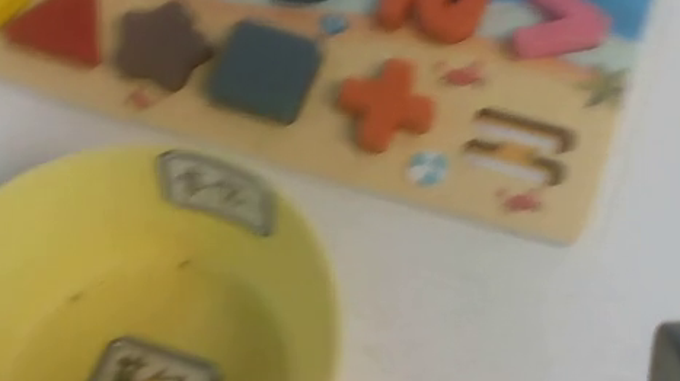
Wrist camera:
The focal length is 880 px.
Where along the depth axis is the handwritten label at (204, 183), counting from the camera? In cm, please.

roughly 25.7 cm

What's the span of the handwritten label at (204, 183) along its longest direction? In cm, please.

roughly 3.7 cm

